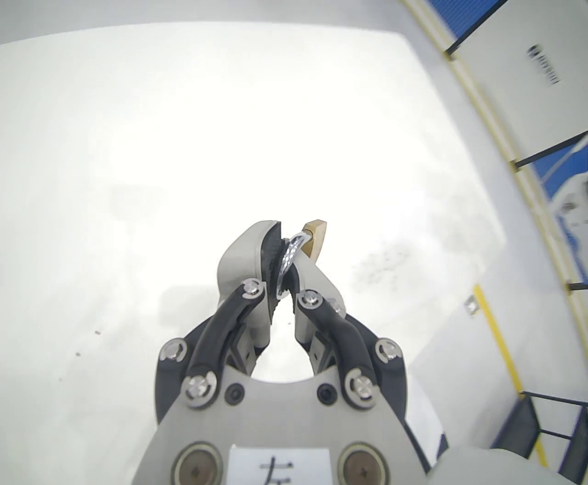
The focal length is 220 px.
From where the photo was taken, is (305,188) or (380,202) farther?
(380,202)

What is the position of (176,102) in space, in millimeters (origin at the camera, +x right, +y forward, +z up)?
(-135, 262, 172)

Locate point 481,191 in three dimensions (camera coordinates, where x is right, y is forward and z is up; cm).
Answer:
(47.6, 50.9, 12.3)

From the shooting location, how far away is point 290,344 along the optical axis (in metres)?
0.261

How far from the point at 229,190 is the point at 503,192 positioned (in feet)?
9.668

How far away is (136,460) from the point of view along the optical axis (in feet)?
0.598

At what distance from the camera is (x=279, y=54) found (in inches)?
13.41

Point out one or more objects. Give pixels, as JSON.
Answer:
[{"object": "lock", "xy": [316, 238]}]

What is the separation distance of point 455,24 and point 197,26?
3.217 m

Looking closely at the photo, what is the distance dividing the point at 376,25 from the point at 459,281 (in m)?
2.458

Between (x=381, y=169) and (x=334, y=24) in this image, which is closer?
(x=381, y=169)

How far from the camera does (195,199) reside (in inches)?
9.84

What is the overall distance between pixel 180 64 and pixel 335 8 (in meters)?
2.175

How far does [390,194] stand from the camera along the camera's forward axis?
1.233ft

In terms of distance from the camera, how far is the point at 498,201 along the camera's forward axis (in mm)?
1996

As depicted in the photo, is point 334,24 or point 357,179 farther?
point 334,24

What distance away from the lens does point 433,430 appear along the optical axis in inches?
28.09

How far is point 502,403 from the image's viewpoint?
1.473 metres
